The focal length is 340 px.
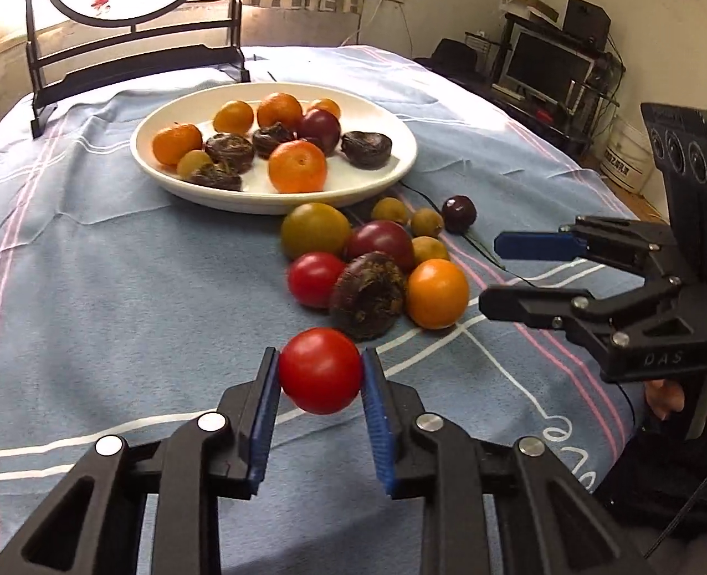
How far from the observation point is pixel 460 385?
0.165 meters

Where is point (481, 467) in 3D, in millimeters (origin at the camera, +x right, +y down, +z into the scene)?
(31, 43, 69)

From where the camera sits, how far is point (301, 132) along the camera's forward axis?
10.85 inches

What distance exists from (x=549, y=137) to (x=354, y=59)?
72.5 cm

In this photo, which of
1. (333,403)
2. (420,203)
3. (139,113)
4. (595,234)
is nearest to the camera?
(333,403)

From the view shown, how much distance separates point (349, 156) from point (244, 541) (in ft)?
0.928

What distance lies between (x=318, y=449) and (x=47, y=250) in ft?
0.733

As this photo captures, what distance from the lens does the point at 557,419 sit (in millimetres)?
148

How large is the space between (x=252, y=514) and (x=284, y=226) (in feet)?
0.495

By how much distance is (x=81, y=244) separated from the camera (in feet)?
0.583

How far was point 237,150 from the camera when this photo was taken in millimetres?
243

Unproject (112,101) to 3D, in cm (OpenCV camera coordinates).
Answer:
(-34.2, -26.9, 34.4)

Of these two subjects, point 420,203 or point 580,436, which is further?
point 420,203

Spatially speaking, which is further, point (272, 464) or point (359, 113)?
point (359, 113)

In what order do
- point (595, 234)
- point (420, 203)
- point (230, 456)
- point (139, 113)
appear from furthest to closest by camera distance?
point (139, 113) > point (420, 203) > point (595, 234) > point (230, 456)

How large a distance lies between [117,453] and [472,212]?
262 mm

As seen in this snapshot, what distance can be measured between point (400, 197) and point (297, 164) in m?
0.096

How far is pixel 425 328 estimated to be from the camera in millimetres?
189

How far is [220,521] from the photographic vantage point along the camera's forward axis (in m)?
0.101

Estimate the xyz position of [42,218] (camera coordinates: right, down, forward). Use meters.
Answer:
(-0.248, -0.053, 0.184)

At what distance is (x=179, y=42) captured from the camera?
0.839m

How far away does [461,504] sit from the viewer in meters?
0.053

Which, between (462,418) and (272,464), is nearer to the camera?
(272,464)
